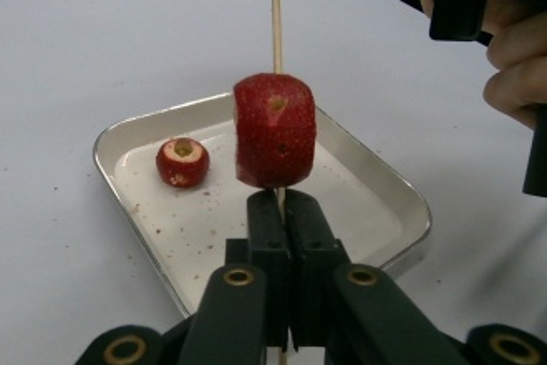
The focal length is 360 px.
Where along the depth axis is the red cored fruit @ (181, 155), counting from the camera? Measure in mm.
200 mm

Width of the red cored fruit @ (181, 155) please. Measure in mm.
28 mm

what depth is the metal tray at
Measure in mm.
189 mm

